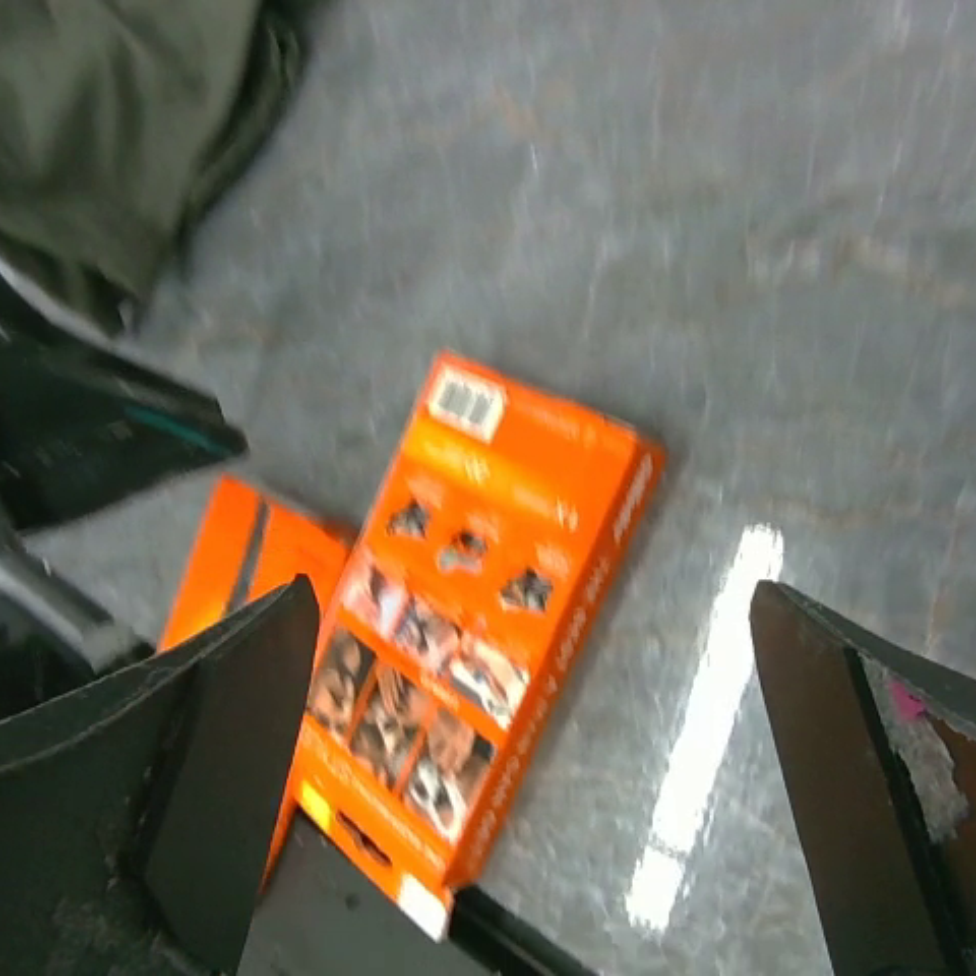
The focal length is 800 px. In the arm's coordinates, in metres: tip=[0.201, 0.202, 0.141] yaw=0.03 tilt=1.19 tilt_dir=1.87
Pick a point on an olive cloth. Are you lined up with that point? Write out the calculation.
Olive cloth: pixel (70, 131)
Spot straight below the gripper: (761, 633)
Offset right in the image: about -0.332 m
Offset up in the image: about 0.277 m
Image right, in the arm's axes = (cos(yaw), sin(yaw)) = (cos(0.03), sin(0.03)) = (1.000, 0.030)
Image up, in the arm's axes = (-sin(yaw), cos(yaw)) = (-0.030, 1.000)
Move = offset right * image right + offset up * image up = -0.332 * (1.000, 0.030) + 0.277 * (-0.030, 1.000) = (-0.340, 0.267) m
New position = tip + move = (0.201, 0.202) + (-0.340, 0.267) = (-0.139, 0.469) m
Distance to move = sqrt((-0.340)^2 + 0.267^2) = 0.432 m
Lined up (within 0.02 m)? 0.432 >= 0.02, so no
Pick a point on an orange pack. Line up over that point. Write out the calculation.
Orange pack: pixel (513, 497)
Spot straight below the gripper: (761, 633)
Offset right in the image: about -0.077 m
Offset up in the image: about 0.049 m
Image right, in the arm's axes = (cos(yaw), sin(yaw)) = (cos(0.03), sin(0.03)) = (1.000, 0.030)
Image up, in the arm's axes = (-sin(yaw), cos(yaw)) = (-0.030, 1.000)
Move = offset right * image right + offset up * image up = -0.077 * (1.000, 0.030) + 0.049 * (-0.030, 1.000) = (-0.078, 0.047) m
New position = tip + move = (0.201, 0.202) + (-0.078, 0.047) = (0.123, 0.249) m
Distance to move = sqrt((-0.078)^2 + 0.047^2) = 0.091 m
Lined up before moving (within 0.02 m)? 0.091 >= 0.02, so no
